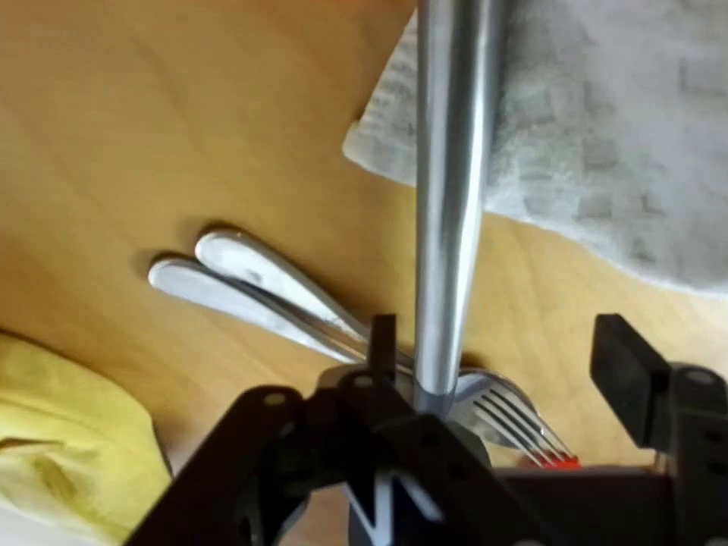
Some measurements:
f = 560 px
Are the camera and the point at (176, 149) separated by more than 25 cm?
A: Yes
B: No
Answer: B
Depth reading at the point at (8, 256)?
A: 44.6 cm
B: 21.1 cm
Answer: B
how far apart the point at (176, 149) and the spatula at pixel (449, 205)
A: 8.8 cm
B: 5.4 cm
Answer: A
